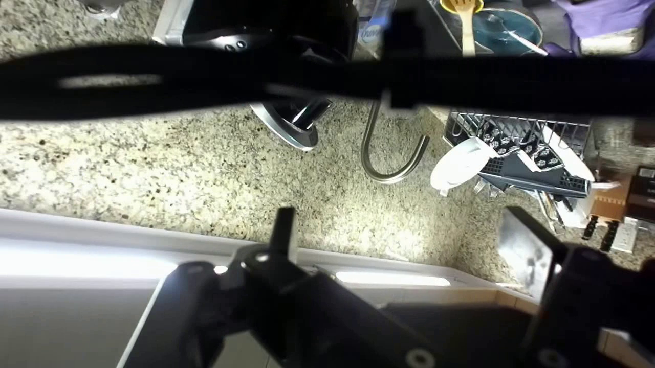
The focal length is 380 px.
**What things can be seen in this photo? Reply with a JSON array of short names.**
["speckled countertop", "curved metal faucet", "dish rack", "white dish", "black appliance", "wooden utensil", "purple cloth", "knife block", "black gripper parts"]

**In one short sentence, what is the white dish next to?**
The white dish is next to the dark dish rack.

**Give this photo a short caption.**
Kitchen counter seen past a black gripper

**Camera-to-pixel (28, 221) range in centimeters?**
55.1 cm.

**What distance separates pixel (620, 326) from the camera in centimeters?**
11.5 cm.

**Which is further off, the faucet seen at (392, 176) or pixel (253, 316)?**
The faucet seen at (392, 176).

